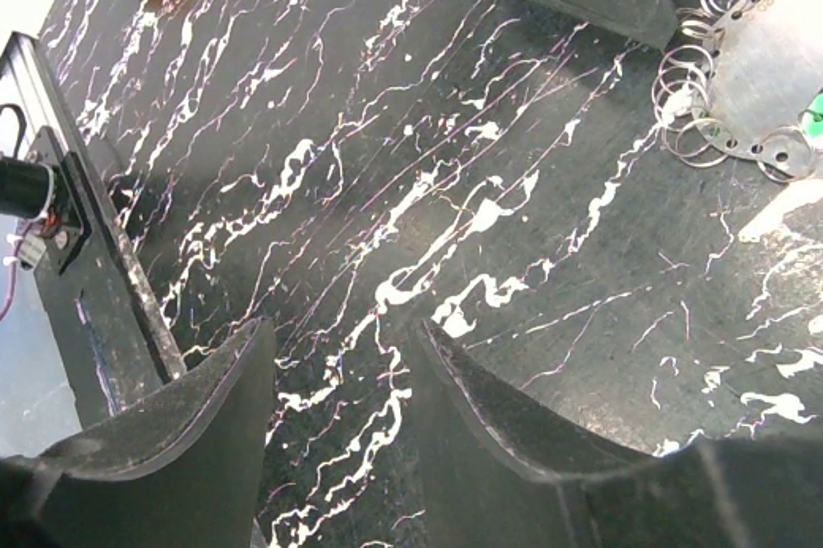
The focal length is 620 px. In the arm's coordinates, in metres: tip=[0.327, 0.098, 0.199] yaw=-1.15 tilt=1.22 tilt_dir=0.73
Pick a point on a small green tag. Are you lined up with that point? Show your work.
Small green tag: at (819, 114)
Going straight down, the gripper lands at: (597, 369)
Error right in the image ≈ 0.099 m
Error up in the image ≈ 0.097 m
Image right, in the arm's axes = (cos(yaw), sin(yaw)) = (cos(-1.15), sin(-1.15)) = (0.408, -0.913)
Image up, in the arm's axes = (-sin(yaw), cos(yaw)) = (0.913, 0.408)
Move = error right × image right + error up × image up = 0.099 × (0.408, -0.913) + 0.097 × (0.913, 0.408) = (0.129, -0.051) m
New position = tip + move = (0.327, 0.098) + (0.129, -0.051) = (0.456, 0.047) m
Distance to move = √(0.129² + (-0.051)²) = 0.139 m
Lined up (within 0.02 m)? 0.139 ≥ 0.02, so no
